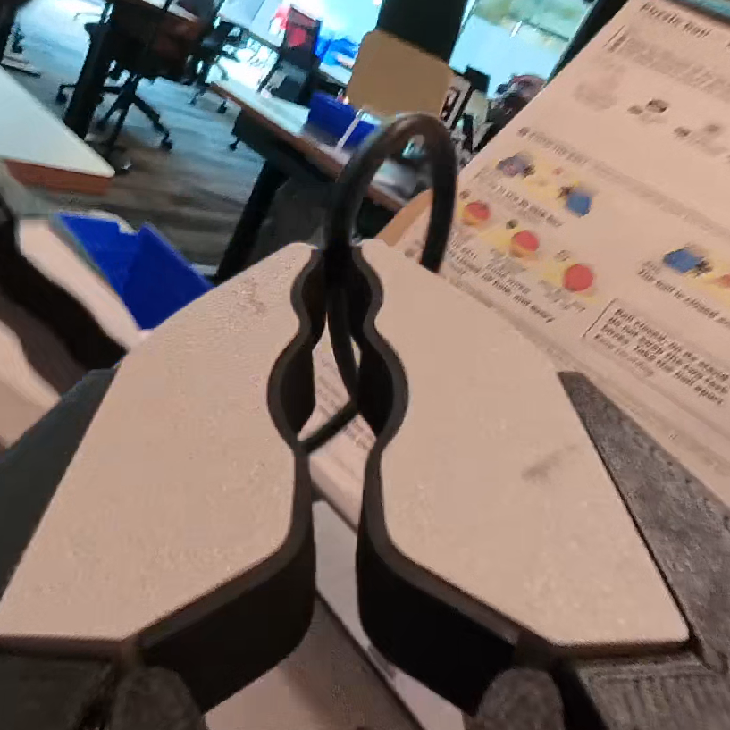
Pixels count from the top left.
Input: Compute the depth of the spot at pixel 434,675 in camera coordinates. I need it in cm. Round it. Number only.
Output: 8
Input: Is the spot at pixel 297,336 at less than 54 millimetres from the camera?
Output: no
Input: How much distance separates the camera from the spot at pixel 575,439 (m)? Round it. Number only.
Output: 0.09
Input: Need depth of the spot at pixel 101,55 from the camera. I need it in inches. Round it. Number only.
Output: 128
